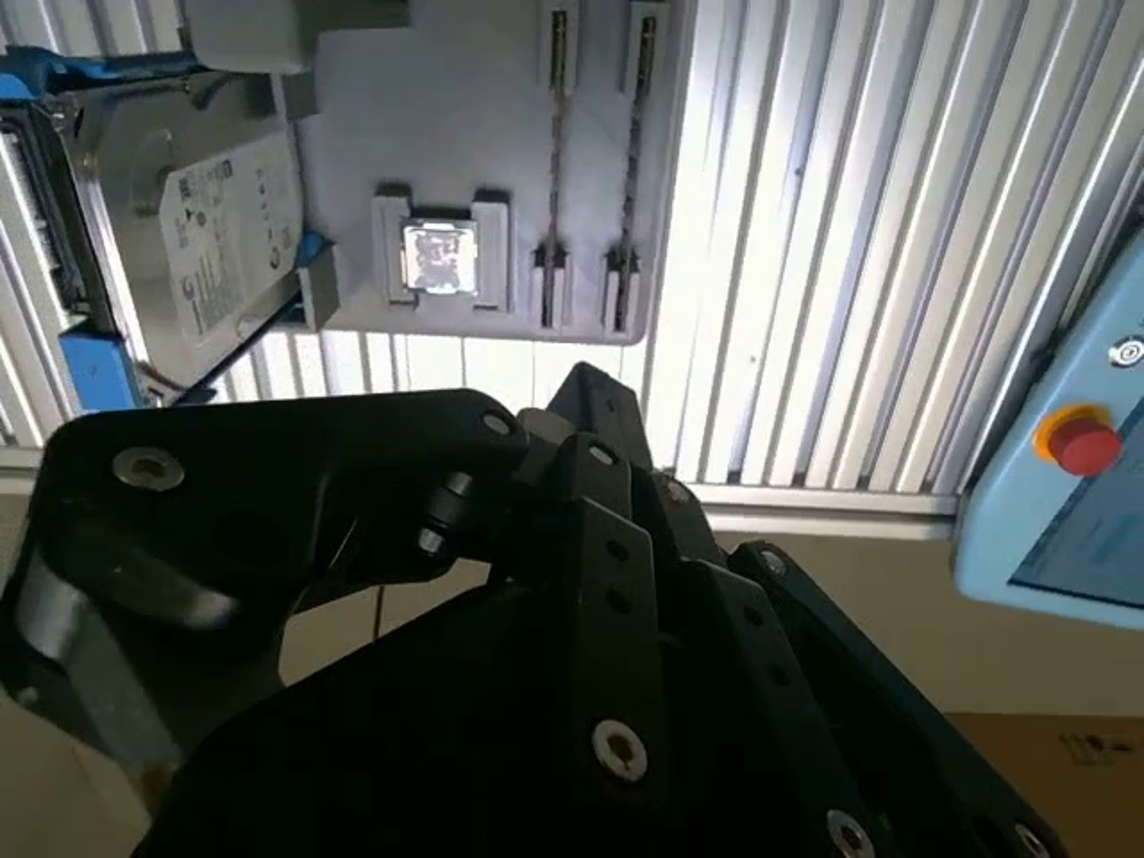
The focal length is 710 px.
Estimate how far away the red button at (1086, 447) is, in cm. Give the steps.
Real size ≈ 3.0 cm
Edges: (1067, 421), (1104, 470)
Apparent size = √((1104 − 1067)² + (470 − 421)²) = 61 px
Depth = focal length × real size ÷ apparent size = 710 × 3.0 ÷ 61 = 34.9 cm
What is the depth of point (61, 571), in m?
0.07
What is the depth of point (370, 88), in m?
0.31
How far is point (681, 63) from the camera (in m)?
0.31
